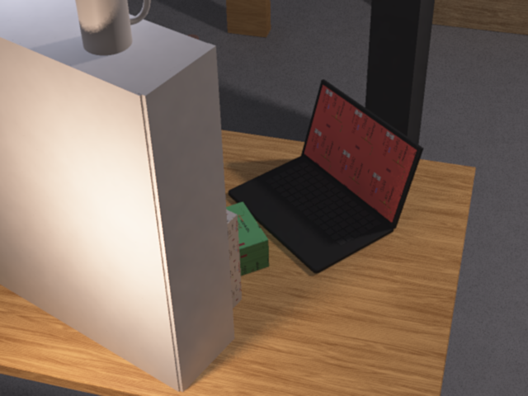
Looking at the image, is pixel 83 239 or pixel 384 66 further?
pixel 384 66

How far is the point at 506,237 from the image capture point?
301.6 centimetres

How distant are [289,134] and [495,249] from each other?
920mm

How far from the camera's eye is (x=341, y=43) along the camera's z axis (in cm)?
396.3

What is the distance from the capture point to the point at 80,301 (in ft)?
5.421

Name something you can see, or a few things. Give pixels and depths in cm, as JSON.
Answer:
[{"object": "laptop", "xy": [335, 184], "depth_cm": 202.3}]

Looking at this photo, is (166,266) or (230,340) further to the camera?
(230,340)

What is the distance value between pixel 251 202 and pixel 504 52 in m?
2.256

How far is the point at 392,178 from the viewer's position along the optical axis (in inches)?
74.38

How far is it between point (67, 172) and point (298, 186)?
0.705 metres

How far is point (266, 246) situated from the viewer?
1.808m

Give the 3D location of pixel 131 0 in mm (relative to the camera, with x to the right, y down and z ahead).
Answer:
(-622, -928, 4293)

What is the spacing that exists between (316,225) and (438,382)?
17.72 inches

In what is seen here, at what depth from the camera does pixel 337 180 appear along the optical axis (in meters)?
2.021

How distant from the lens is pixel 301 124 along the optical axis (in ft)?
11.532

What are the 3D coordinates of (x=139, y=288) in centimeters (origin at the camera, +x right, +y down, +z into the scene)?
(-20.4, 14.8, 149.5)

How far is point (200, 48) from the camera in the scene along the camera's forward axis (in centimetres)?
129.4
